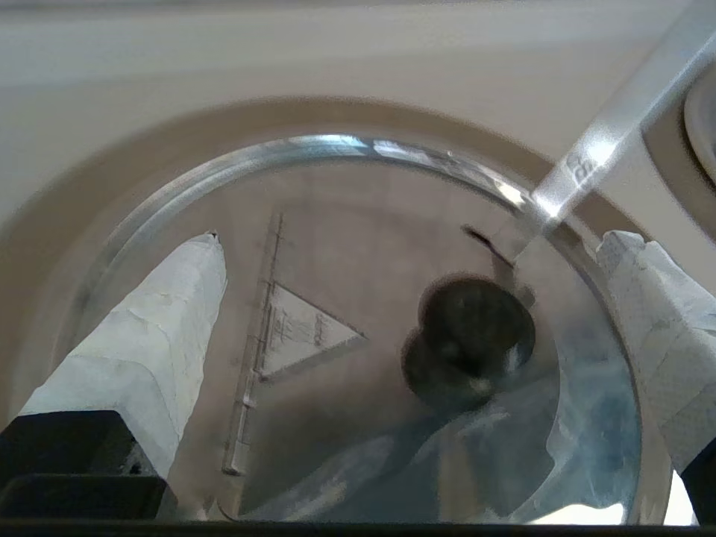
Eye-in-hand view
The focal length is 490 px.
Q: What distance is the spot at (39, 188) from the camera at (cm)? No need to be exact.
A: Roughly 22 centimeters
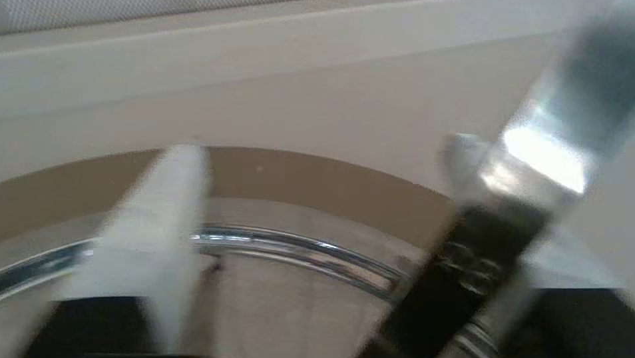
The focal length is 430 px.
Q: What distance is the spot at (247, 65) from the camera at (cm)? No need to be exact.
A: Roughly 21 centimeters
